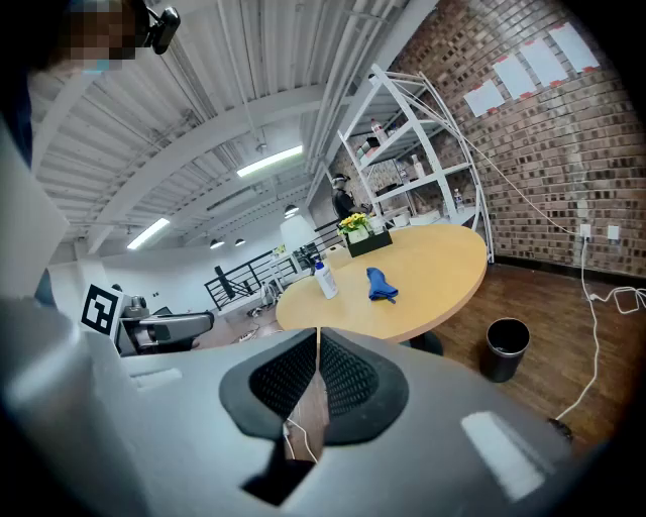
Prompt: Straight-line distance, the dispenser at 326,281 to the point at 437,148? Report lengths in cm. Number only.
Response: 169

Prompt: Please tell me the depth of the point at 327,125 as seen from the camera. Report lengths in cm. Number only.
Response: 211

Prompt: Estimate how far from the lens the point at 437,148 is. Report lengths in cm. Number only.
Response: 110

Prompt: Can you see whether the dispenser at 326,281 or the point at 355,242 is farther from the camera?
Response: point at 355,242

Prompt: From the point at 228,259, how far is the point at 327,125? Report lengths in cm. Number only.
Response: 453

Prompt: Which has more distance from the camera: the point at 226,146 or the point at 340,164?
Response: point at 340,164

Prompt: What's the distance between the point at 240,304 and the point at 355,242? Report lengths in cm. Number only.
Response: 345

Prompt: distance camera the point at 228,259
Report lengths in cm. Number only.
Response: 449

